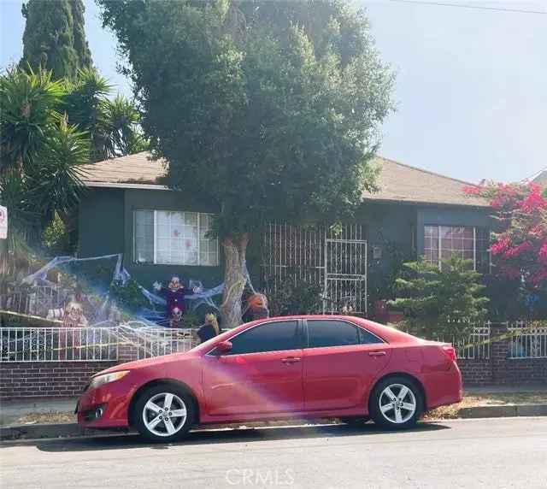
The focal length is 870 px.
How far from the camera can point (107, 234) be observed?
17562 mm

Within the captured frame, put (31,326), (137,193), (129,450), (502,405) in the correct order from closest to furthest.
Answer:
(129,450), (502,405), (31,326), (137,193)

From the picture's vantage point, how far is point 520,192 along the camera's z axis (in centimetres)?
1822

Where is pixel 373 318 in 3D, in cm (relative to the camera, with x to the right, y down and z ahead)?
(216, 159, 1870)

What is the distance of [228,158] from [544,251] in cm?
600

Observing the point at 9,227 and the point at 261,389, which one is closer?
the point at 261,389

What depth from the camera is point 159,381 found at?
31.9 ft

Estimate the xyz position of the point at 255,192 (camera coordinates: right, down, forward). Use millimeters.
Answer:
(-319, -942, 15812)

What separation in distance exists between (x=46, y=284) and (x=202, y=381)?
7980 mm

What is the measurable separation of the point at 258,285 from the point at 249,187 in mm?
3321

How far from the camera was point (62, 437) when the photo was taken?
427 inches

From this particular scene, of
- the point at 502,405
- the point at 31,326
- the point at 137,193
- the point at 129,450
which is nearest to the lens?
the point at 129,450

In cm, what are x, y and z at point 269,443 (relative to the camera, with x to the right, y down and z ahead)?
(-4, 219, 957)

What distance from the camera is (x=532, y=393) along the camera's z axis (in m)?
14.4

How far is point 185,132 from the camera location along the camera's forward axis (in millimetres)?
15367

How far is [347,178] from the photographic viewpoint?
16.1 m

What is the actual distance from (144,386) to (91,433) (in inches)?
65.9

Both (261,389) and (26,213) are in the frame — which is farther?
(26,213)

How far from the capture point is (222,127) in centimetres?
1534

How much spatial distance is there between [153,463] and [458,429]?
419 centimetres

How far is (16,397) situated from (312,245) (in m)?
7.85

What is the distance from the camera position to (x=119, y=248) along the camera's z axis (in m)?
17.5
